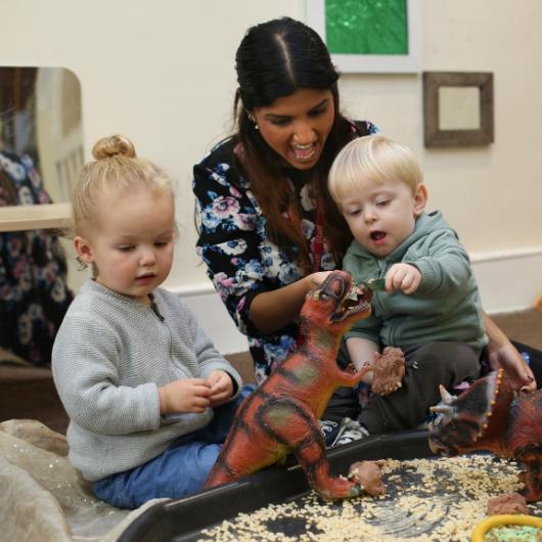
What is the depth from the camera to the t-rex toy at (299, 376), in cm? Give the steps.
Edges: (335, 270), (335, 498)
Real span across the line of sight ~ 28.7 cm
Apparent span = 498 - 270 = 228 px
Focal length ~ 750 px
Distance = focal length * real span / apparent span = 750 * 28.7 / 228 = 94.4 cm
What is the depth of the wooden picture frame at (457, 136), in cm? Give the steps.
Edges: (457, 71), (457, 148)
Real span across the line of sight ~ 28.0 cm
Apparent span = 148 - 71 = 77 px
Distance = focal length * real span / apparent span = 750 * 28.0 / 77 = 272.7 cm
